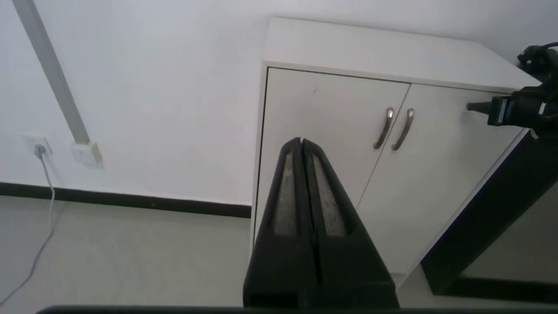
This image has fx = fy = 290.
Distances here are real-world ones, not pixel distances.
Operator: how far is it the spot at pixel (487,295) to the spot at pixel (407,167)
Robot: 768 millimeters
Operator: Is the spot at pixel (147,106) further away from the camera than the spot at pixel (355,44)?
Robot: yes
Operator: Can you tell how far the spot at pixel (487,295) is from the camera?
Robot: 983 millimeters
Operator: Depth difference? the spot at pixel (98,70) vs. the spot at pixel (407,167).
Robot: 162 millimeters
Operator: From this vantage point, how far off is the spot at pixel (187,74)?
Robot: 739 millimeters
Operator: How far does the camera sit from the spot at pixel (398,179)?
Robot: 598 millimeters
